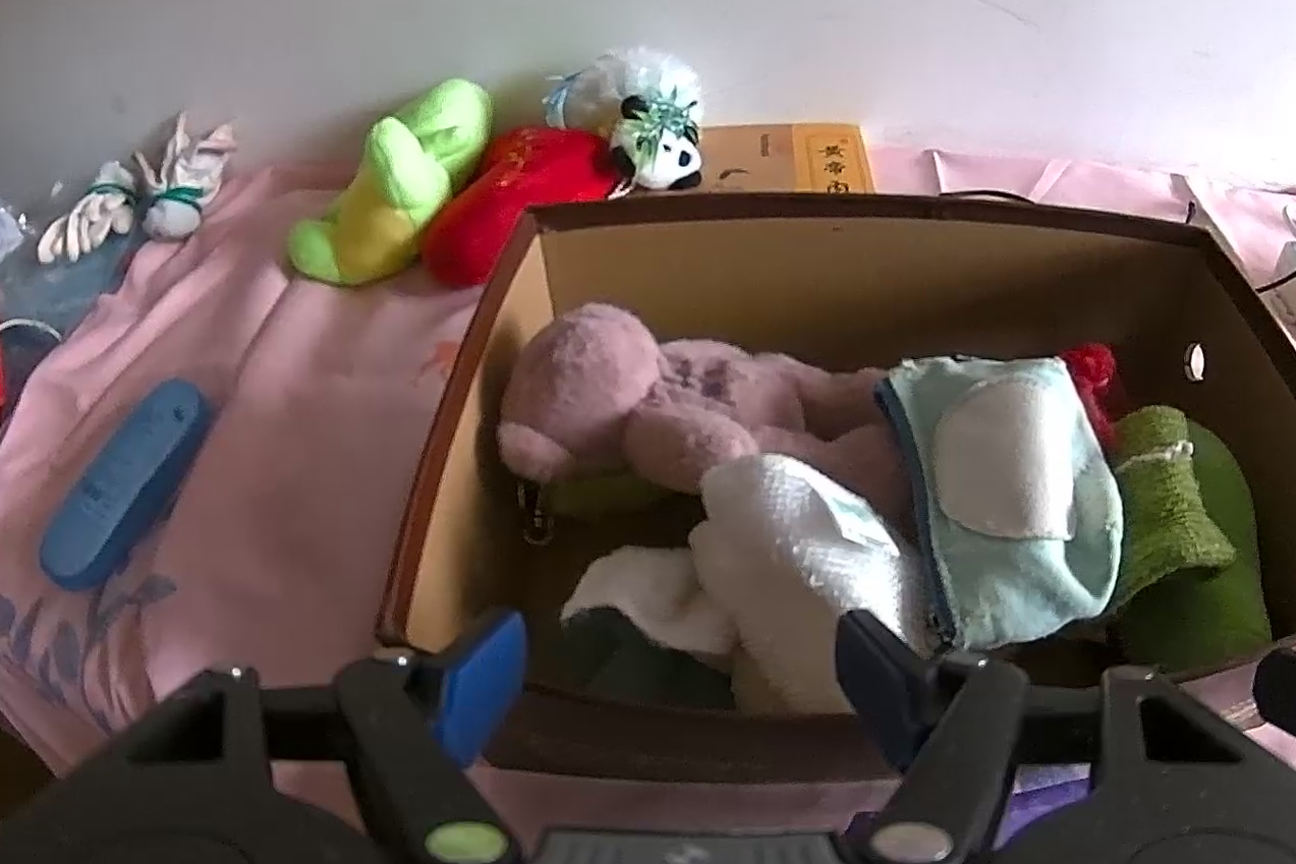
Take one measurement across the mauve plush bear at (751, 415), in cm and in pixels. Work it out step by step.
Physical size ≈ 12.9 cm
Edges: (508, 385), (891, 433)
Apparent size = √((891 − 508)² + (433 − 385)²) = 386 px
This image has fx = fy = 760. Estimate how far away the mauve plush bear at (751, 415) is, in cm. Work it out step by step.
Distance from the camera = focal length × physical size / apparent size = 760 × 12.9 / 386 = 25.4 cm
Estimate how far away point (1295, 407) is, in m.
0.226
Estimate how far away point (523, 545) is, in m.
0.299
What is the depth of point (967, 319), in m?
0.339
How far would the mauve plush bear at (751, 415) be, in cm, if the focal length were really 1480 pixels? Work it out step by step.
Distance from the camera = focal length × physical size / apparent size = 1480 × 12.9 / 386 = 49.5 cm
